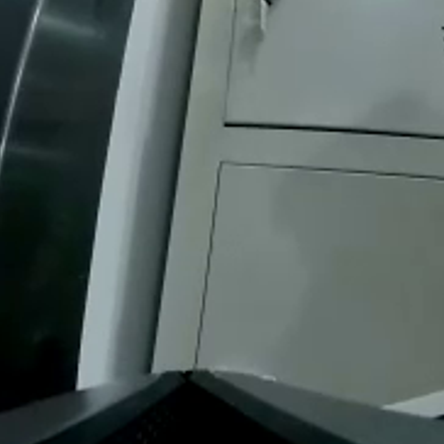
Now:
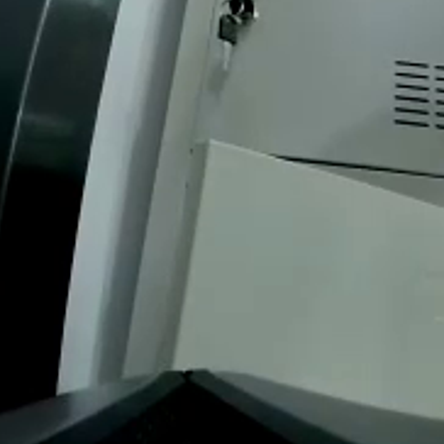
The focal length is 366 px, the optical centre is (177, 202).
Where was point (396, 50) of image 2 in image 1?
[440, 16]
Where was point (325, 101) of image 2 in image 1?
[374, 67]
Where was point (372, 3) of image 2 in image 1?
out of view
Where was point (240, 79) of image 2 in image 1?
[275, 47]
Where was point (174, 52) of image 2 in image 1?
[195, 23]
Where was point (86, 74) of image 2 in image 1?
[116, 4]
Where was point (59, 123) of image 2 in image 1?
[86, 52]
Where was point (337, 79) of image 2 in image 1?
[384, 45]
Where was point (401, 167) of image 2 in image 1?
out of view
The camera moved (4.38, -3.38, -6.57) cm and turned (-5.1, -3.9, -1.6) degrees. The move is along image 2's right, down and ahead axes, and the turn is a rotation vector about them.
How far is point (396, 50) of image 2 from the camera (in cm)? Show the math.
Match in image 1: (440, 16)
Lens distortion: too large to triangulate
Depth by eye ≈ 28.5 cm
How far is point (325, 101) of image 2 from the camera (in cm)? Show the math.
Match in image 1: (374, 67)
Lens distortion: too large to triangulate
Depth by eye ≈ 30.0 cm
